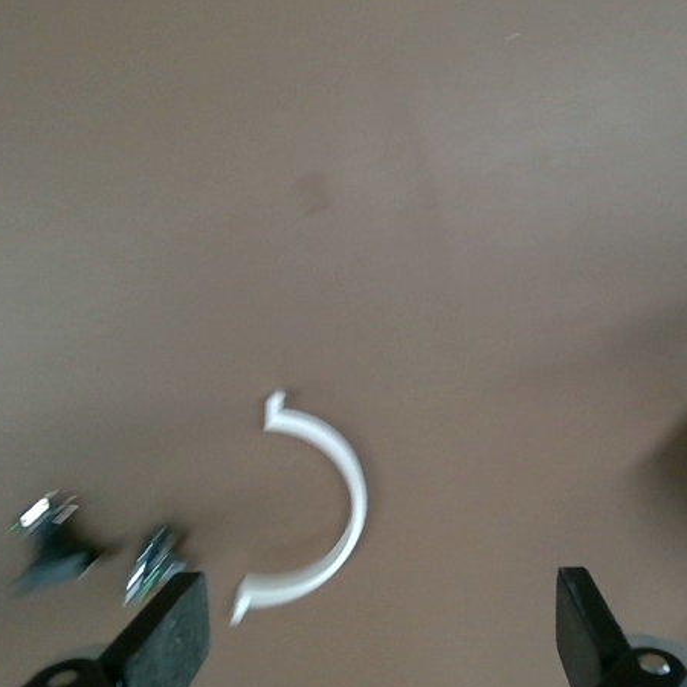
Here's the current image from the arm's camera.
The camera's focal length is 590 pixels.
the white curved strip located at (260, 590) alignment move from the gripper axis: left by 13.1 cm, down by 16.7 cm
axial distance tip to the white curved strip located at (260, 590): 33.2 cm
